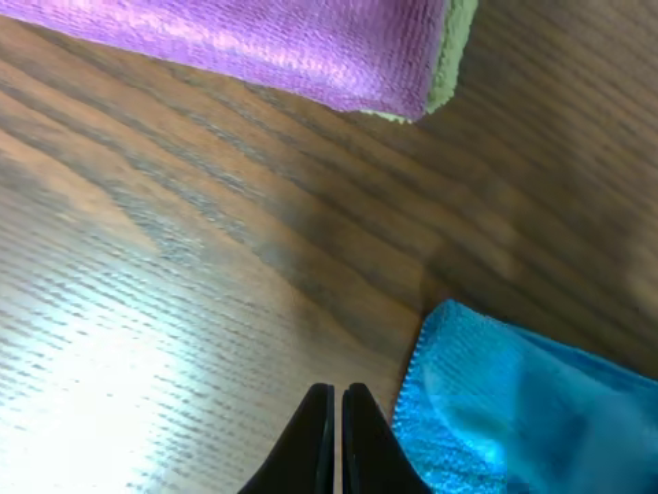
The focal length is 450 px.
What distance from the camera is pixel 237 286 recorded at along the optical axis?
0.517 feet

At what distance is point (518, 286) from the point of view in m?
0.172

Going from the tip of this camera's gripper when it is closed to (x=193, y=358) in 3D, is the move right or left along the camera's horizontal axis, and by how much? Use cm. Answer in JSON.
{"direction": "left", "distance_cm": 4.8}

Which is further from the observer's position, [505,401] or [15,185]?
[505,401]

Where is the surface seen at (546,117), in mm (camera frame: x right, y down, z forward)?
(83, -50, 169)

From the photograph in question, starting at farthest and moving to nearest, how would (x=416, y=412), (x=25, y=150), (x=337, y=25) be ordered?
1. (x=416, y=412)
2. (x=25, y=150)
3. (x=337, y=25)

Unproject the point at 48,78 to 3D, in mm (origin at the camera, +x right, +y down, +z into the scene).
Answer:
(-91, -55, 145)

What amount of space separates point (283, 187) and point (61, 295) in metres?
0.083

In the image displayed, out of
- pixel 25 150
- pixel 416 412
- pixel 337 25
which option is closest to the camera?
pixel 337 25

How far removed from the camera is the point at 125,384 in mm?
155

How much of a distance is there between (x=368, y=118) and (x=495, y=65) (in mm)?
53

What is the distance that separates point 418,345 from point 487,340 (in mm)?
26

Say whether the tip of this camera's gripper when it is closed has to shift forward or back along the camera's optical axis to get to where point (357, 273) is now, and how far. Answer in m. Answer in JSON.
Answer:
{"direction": "forward", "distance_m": 0.068}

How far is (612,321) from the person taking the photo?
0.585ft

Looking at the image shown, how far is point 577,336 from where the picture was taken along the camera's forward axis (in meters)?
0.177

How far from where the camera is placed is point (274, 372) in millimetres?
162

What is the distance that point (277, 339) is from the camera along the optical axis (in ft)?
0.528

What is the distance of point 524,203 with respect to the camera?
6.69 inches

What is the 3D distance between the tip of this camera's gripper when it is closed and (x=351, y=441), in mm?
28

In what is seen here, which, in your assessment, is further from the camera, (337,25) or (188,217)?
(188,217)

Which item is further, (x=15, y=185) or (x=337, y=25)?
(x=15, y=185)

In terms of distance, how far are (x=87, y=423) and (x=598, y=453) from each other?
0.190 metres

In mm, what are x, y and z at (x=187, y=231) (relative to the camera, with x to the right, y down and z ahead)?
(-49, -5, 154)

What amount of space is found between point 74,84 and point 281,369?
0.119m

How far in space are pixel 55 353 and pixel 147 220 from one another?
0.055 m

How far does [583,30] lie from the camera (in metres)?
0.169

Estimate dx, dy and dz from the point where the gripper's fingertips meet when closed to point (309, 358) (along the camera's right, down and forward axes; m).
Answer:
(-0.008, 0.007, 0.068)
